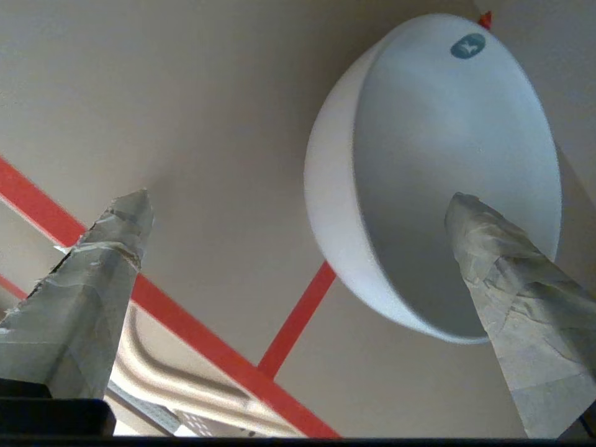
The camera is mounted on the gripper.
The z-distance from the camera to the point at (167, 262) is 0.149m.
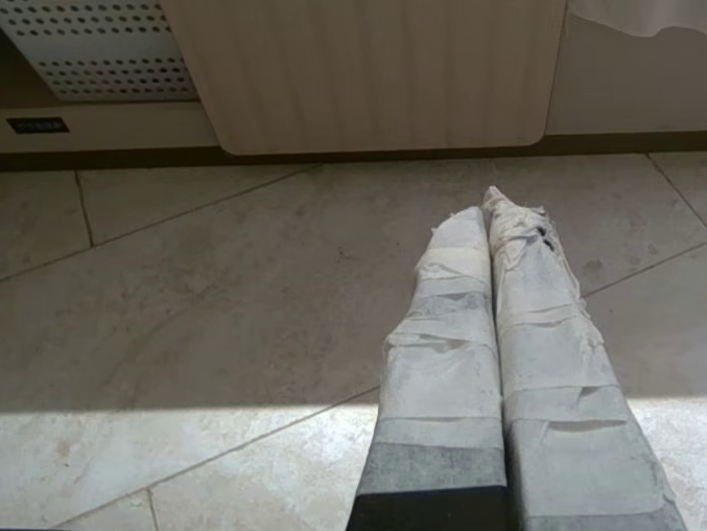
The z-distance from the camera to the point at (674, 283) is 0.780m.
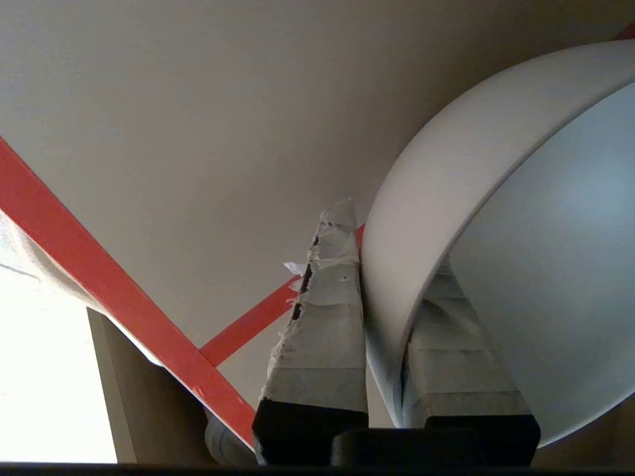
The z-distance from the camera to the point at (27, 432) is 0.639m.
